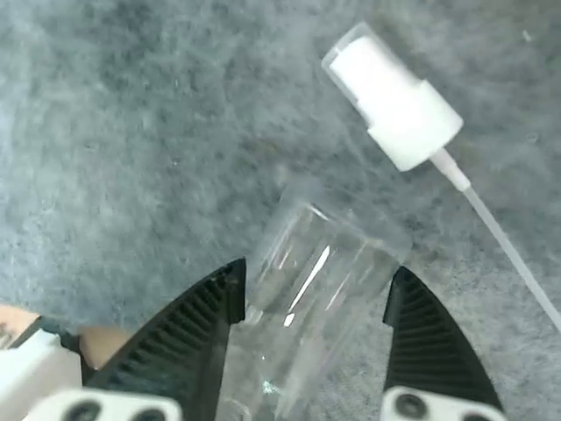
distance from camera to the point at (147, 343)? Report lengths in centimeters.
9.2
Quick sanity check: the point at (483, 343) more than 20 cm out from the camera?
No.
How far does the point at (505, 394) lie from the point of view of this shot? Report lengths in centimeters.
16.1
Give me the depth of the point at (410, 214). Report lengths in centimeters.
14.5
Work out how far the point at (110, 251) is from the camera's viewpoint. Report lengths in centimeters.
16.3
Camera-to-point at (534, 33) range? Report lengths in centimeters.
12.6
